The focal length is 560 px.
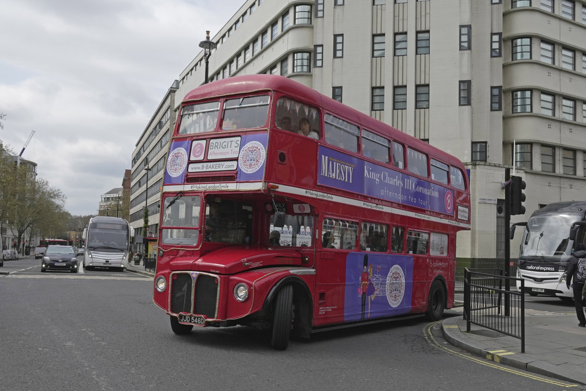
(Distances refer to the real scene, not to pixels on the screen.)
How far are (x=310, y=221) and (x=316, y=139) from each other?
1.39m

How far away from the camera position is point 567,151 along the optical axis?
3472 cm

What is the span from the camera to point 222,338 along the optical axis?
937 cm

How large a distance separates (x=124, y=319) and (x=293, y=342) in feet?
11.8

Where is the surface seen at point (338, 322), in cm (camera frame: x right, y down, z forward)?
(81, 228, 1018)

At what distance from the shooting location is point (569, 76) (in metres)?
34.8

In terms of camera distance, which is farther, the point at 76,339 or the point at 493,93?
the point at 493,93

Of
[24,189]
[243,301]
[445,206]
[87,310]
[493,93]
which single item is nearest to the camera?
[243,301]

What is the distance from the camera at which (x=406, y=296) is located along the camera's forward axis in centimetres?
1262

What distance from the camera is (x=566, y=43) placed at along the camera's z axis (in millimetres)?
34312

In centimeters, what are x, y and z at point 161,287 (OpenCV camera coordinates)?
(-210, 147, 903)

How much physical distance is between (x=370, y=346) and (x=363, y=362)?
159 centimetres

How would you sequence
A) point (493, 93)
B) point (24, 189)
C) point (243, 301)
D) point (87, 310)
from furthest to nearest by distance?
point (24, 189), point (493, 93), point (87, 310), point (243, 301)

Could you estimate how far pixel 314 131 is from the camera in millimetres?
9555

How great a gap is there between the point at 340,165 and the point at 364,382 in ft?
14.6

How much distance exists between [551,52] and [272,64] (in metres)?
17.4

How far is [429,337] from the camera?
35.7ft

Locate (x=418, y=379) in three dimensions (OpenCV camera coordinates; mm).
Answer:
(1531, 2251, 6902)

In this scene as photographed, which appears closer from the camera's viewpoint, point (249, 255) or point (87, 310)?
point (249, 255)

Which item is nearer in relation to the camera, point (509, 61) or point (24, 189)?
point (509, 61)

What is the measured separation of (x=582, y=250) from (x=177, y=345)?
8.93m

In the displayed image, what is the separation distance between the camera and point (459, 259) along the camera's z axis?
100.0 feet

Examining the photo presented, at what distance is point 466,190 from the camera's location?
15.5 m
